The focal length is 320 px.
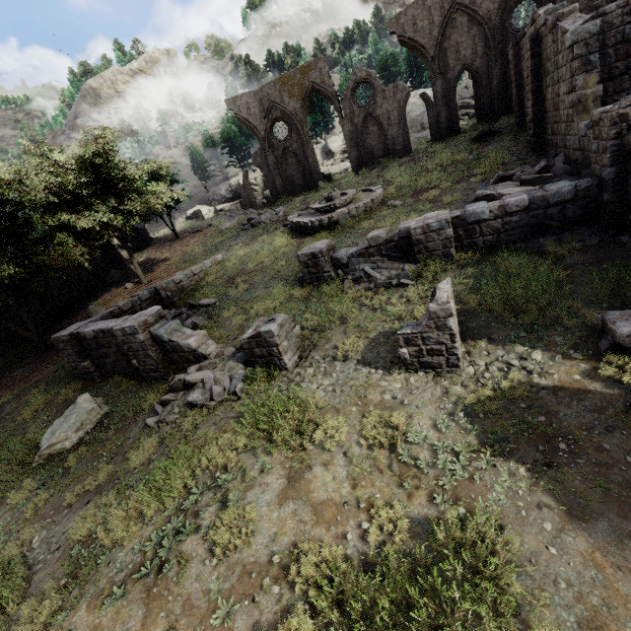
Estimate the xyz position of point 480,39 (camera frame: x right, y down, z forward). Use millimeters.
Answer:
(12301, -20526, 23500)

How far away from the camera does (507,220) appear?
33.4ft

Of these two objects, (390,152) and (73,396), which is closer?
(73,396)

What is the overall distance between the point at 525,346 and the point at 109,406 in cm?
1384

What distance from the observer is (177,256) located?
2691cm

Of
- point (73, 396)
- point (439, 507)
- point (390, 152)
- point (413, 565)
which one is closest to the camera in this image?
point (413, 565)

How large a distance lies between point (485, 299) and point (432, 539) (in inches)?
248

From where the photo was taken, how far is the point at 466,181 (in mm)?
16547

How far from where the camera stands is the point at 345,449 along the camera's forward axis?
646 cm

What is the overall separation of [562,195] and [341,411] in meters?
9.08

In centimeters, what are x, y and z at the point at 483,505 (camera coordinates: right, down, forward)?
(276, 312, 519)

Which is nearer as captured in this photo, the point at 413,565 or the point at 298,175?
the point at 413,565

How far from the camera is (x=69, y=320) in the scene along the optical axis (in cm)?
2248

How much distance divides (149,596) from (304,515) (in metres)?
2.65

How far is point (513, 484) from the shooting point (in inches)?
208

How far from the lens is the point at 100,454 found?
32.1 ft

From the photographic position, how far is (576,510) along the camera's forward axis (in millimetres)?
4719

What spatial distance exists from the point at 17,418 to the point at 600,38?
26503mm

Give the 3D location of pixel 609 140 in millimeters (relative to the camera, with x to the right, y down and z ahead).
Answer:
(7688, -4572, 8242)

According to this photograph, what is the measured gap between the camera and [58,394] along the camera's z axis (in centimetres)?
1423

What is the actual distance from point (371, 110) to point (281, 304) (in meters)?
23.0

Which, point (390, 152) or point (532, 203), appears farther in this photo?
point (390, 152)

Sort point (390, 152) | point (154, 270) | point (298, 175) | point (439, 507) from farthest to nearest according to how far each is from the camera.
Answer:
point (298, 175), point (390, 152), point (154, 270), point (439, 507)
